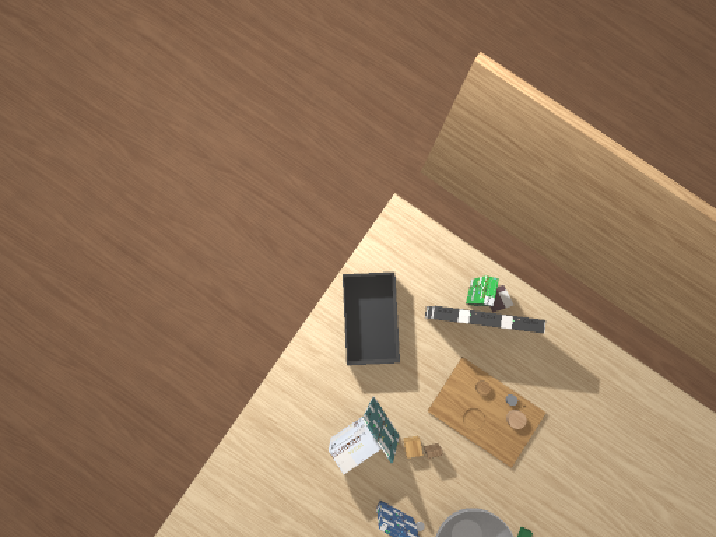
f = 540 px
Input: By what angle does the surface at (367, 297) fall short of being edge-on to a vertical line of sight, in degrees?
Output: Approximately 90°.
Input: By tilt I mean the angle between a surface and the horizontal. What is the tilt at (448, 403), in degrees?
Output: Approximately 0°.
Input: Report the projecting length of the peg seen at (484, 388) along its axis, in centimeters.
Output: Approximately 1.7 centimetres.
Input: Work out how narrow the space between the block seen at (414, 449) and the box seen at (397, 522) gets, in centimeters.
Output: Approximately 10.2 centimetres.
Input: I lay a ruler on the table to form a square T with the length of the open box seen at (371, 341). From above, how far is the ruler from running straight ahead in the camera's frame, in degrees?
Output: Approximately 87°.
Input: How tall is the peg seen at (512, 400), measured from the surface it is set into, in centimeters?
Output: Approximately 1.3 centimetres.
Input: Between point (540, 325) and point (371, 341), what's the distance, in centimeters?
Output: Approximately 33.0 centimetres.
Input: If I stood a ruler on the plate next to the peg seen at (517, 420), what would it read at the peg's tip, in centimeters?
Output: Approximately 1.8 centimetres.
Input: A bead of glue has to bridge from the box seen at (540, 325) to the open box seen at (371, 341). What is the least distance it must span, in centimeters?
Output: Approximately 6.1 centimetres.
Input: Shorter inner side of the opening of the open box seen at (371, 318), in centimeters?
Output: Approximately 9.8 centimetres.
